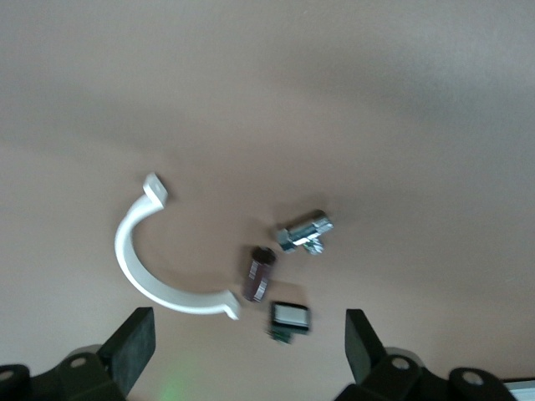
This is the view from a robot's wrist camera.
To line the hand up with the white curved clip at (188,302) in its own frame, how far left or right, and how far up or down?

Left 9.0 centimetres and down 7.9 centimetres

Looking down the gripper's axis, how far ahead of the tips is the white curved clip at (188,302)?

22.6 centimetres

